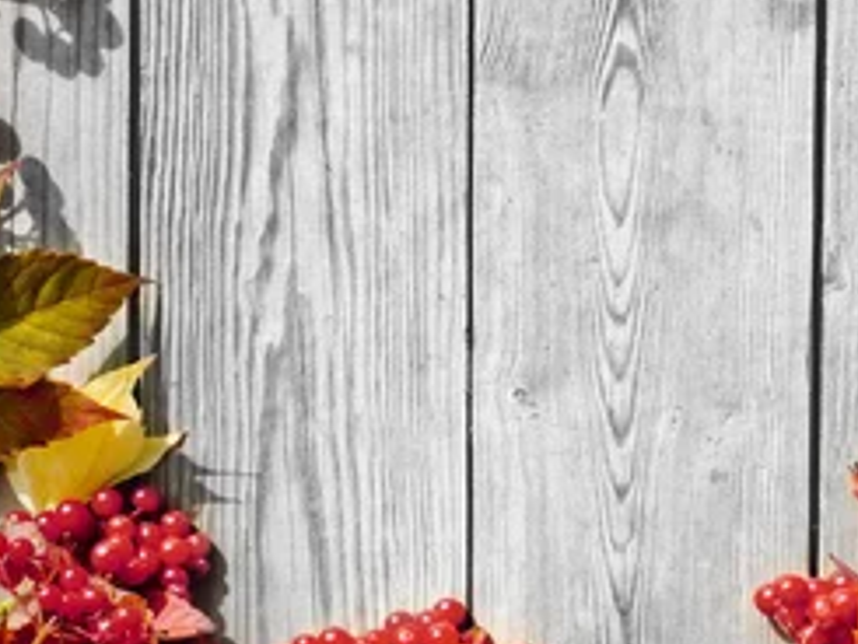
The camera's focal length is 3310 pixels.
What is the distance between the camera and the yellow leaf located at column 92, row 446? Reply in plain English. The yellow leaf located at column 92, row 446 lies at roughly 958 mm from the camera.
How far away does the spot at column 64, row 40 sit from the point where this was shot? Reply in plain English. Looking through the camera, the spot at column 64, row 40 is about 975 mm away.
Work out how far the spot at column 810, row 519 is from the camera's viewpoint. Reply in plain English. The camera is separated from the spot at column 810, row 519 by 947 mm.
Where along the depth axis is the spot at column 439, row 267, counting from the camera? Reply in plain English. Seen from the camera, the spot at column 439, row 267 lies at a depth of 962 mm.
